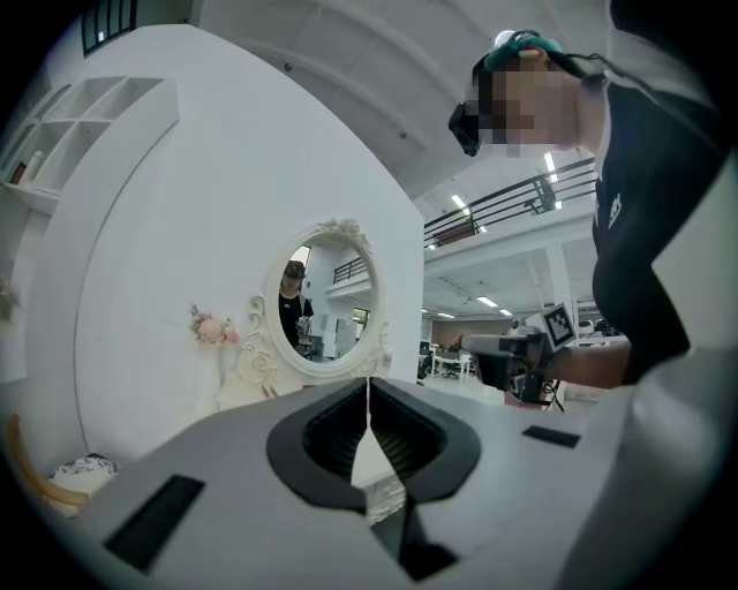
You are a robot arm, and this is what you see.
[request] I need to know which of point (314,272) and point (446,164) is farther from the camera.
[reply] point (446,164)
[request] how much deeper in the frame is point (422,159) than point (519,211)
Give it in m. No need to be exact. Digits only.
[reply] 1.4
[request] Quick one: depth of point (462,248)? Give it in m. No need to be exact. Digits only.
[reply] 2.8
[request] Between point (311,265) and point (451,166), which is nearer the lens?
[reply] point (311,265)
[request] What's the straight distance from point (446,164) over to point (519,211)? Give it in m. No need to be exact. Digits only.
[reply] 2.3
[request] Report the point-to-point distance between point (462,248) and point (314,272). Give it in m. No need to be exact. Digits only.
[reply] 3.0
